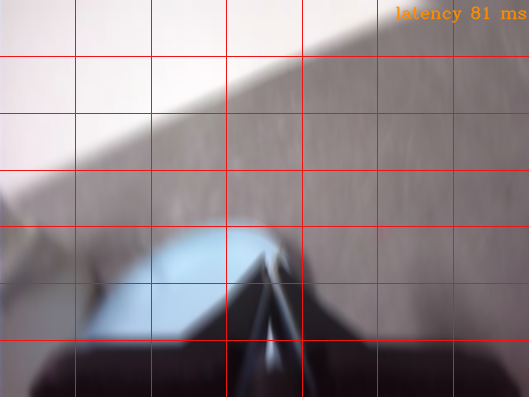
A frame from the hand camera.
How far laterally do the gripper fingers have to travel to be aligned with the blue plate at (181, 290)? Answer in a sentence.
I'd say 8.2 centimetres to the left.

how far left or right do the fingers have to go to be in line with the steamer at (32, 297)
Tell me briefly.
Something like 18.8 centimetres to the left.

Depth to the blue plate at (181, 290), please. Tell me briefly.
Approximately 34.4 centimetres.

